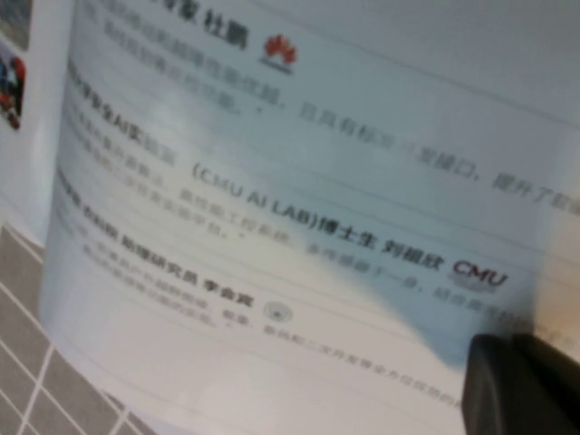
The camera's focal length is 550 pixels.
Between the surface at column 498, row 391 and the surface at column 475, row 359, what's the distance?
Answer:
17 mm or so.
distance camera the surface at column 559, row 352
Answer:
106 mm from the camera.
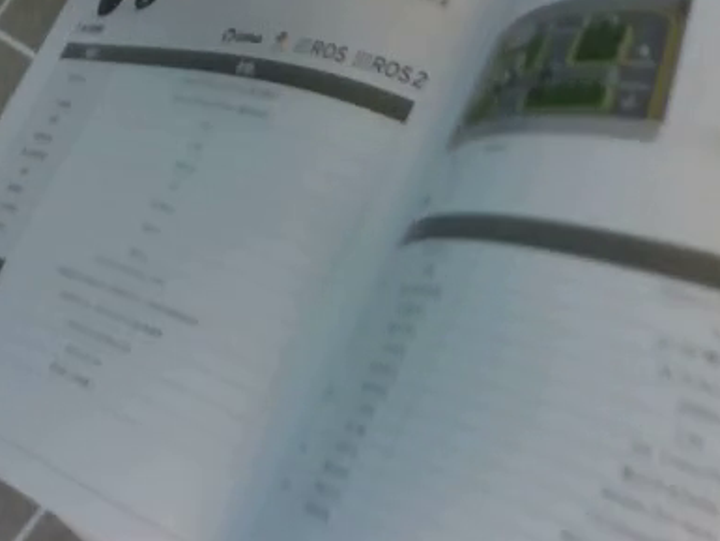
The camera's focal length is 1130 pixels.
Between the surface at column 122, row 532 and the surface at column 360, row 292, what's the distance?
Answer:
105 mm or so.
distance camera the surface at column 492, row 62
Answer:
343 mm from the camera.
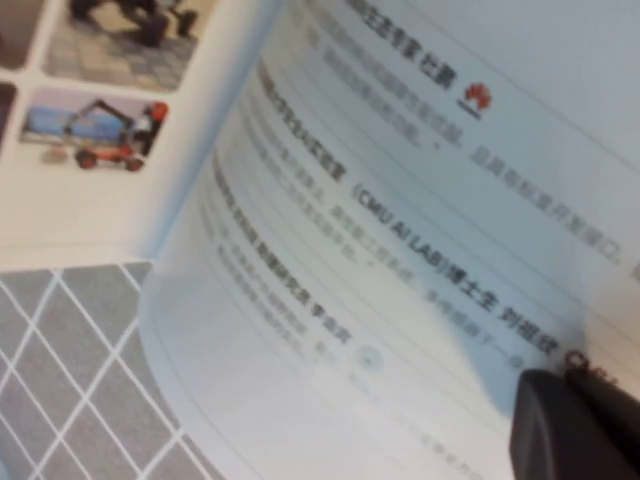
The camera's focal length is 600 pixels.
Between the surface at column 575, row 94 and the surface at column 631, row 277, what's the distance?
Answer:
34 mm or so.
distance camera the surface at column 602, row 61
Answer:
104 mm from the camera.
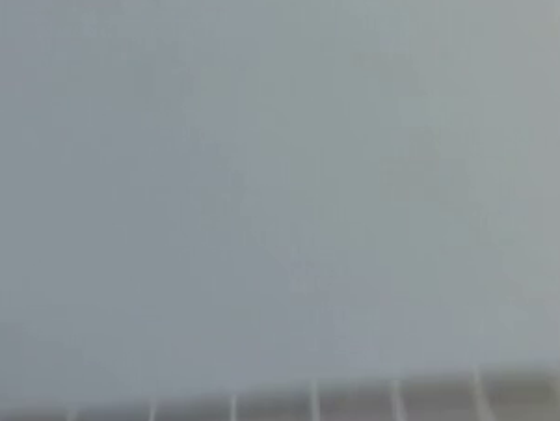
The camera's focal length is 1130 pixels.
Between the surface at column 45, row 230 and the surface at column 371, row 386, what's the distance?
Answer:
234 mm or so.
distance camera the surface at column 294, row 258
Answer:
642 mm from the camera.
